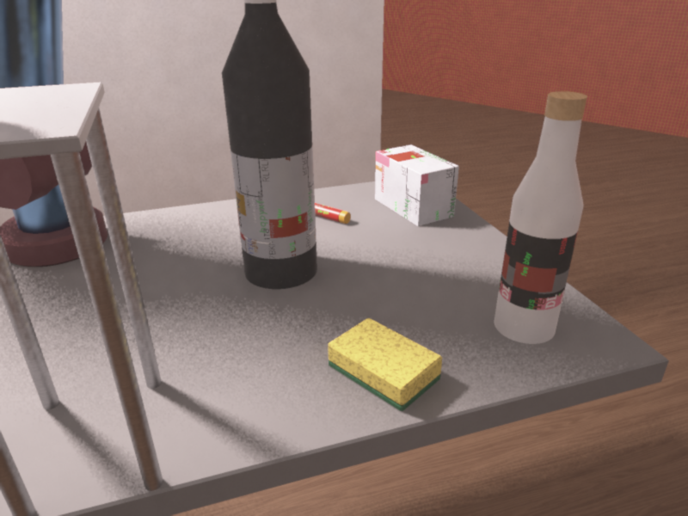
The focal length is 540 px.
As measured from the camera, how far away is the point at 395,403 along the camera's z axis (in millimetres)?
448

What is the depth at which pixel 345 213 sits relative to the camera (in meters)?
0.76

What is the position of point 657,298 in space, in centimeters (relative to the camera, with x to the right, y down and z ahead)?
(106.2, 13.8, 182.1)

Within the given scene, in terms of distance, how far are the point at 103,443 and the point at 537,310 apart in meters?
0.39

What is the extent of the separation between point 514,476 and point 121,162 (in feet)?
3.48

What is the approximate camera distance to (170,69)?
3.158 feet

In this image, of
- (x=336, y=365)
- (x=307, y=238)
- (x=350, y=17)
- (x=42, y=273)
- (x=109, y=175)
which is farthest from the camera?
(x=350, y=17)

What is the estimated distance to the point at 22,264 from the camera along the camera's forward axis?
2.172ft

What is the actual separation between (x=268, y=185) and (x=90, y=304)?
0.24m

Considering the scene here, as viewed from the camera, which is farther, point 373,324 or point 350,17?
point 350,17

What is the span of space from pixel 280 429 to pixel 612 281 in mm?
1800

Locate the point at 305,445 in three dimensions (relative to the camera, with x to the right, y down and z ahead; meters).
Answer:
(-0.030, 0.146, 0.417)

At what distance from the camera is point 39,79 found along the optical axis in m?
0.58

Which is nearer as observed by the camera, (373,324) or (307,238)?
(373,324)

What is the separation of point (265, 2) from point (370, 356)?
1.112 ft

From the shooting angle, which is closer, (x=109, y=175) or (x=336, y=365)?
(x=109, y=175)

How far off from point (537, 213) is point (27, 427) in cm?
46.0

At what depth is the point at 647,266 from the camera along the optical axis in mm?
2014

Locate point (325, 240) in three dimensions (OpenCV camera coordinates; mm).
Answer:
(-25, -24, 723)

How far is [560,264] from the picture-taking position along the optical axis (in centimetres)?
48.4

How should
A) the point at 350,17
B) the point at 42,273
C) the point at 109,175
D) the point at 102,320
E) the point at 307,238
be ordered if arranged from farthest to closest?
the point at 350,17 > the point at 42,273 > the point at 307,238 > the point at 109,175 > the point at 102,320

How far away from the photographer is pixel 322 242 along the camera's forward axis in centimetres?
71.7

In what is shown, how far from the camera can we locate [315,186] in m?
1.16
